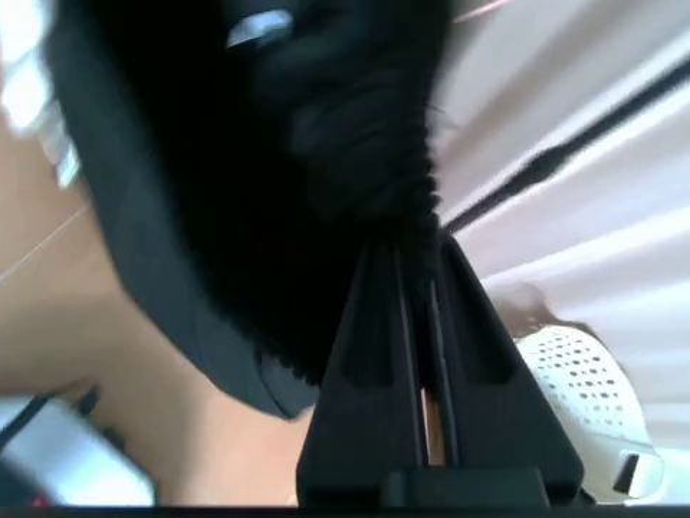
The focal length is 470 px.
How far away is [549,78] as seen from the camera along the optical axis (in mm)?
713

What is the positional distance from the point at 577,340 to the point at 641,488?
1.168 ft

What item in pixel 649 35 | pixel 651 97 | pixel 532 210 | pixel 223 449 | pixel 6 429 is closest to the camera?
pixel 651 97

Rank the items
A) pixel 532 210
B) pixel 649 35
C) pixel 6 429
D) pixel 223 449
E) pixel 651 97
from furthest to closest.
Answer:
pixel 223 449 > pixel 532 210 > pixel 6 429 > pixel 649 35 > pixel 651 97

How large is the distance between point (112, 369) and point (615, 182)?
1.11m

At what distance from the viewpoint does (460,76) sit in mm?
774

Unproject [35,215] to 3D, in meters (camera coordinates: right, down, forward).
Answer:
(-0.721, -0.103, 1.135)

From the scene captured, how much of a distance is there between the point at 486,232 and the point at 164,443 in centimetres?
90.0

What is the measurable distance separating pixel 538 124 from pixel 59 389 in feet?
3.63

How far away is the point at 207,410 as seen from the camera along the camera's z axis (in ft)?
3.70

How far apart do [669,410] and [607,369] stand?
0.20 m

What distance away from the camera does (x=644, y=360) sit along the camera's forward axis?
1.08 m

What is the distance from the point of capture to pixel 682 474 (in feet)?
4.00

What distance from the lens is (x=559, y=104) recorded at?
70.6cm

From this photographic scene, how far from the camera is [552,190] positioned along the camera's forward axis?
3.000ft

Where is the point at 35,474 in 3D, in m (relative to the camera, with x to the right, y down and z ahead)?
(-0.507, 0.353, 0.796)

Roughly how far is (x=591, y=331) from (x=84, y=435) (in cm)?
110.9

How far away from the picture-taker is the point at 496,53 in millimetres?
711

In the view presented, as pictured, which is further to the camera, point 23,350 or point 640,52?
point 23,350

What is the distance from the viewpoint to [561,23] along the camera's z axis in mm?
644

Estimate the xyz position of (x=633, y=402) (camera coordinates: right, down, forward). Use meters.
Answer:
(0.721, 0.357, 1.122)

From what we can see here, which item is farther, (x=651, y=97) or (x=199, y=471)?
(x=199, y=471)
